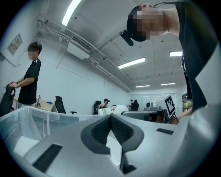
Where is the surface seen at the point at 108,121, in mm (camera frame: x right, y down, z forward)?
(-4, 65, 94)

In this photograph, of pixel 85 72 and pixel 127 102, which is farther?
pixel 127 102

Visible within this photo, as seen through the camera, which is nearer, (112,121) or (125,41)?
(112,121)

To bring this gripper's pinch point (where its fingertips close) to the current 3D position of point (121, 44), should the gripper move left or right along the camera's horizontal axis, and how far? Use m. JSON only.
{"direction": "right", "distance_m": 0.479}

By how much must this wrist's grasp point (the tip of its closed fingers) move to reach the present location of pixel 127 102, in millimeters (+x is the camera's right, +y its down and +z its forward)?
(1783, 1457, 5244)

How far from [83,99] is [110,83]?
214.3 centimetres

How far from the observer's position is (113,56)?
8.978 feet

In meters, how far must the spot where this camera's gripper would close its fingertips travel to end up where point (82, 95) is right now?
2.511

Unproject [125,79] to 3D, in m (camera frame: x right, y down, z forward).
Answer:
(1.438, -0.828, 4.755)

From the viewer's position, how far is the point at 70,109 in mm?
1760

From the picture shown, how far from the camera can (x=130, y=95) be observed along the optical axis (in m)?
5.693

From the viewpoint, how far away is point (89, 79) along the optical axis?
2.575m

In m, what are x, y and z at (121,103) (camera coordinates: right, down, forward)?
(1.030, 1.396, 4.658)

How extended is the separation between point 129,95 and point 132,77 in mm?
2097

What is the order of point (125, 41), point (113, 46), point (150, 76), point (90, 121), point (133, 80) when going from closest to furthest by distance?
point (90, 121), point (125, 41), point (113, 46), point (150, 76), point (133, 80)

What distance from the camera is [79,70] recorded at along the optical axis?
7.092 ft

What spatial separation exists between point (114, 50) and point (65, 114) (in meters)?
2.964

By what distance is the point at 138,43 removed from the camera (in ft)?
5.602

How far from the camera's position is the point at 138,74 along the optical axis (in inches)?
162.04

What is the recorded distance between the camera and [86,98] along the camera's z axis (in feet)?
7.827

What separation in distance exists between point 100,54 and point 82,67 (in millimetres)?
1168

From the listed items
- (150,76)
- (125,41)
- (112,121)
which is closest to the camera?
(112,121)

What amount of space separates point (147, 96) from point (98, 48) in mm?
5547

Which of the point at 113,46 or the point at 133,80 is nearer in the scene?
the point at 113,46

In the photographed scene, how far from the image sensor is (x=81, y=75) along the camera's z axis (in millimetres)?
2258

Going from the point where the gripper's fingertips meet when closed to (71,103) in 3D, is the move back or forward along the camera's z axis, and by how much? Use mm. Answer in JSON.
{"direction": "forward", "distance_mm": 1711}

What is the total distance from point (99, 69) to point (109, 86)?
58.48 inches
